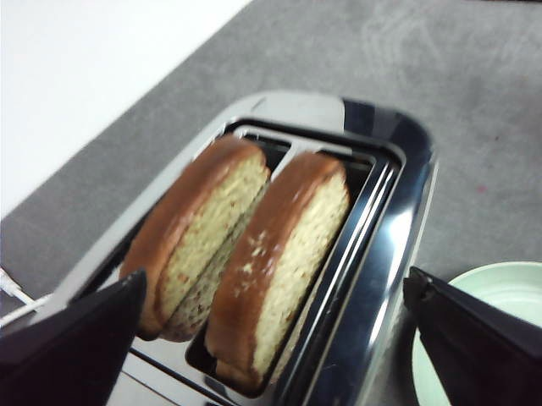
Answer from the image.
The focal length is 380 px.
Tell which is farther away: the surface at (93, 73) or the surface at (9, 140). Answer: The surface at (93, 73) is further away.
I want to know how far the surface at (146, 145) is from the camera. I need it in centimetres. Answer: I'd estimate 58 centimeters.
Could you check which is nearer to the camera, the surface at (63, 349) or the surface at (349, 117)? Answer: Should be the surface at (63, 349).
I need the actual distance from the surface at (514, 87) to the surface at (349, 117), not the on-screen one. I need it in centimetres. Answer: Straight line: 40 centimeters.
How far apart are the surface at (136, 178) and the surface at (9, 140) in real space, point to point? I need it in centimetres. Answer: Approximately 16 centimeters.
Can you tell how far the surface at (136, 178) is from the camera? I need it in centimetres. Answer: It's roughly 53 centimeters from the lens.
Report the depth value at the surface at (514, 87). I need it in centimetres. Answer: I'd estimate 53 centimeters.
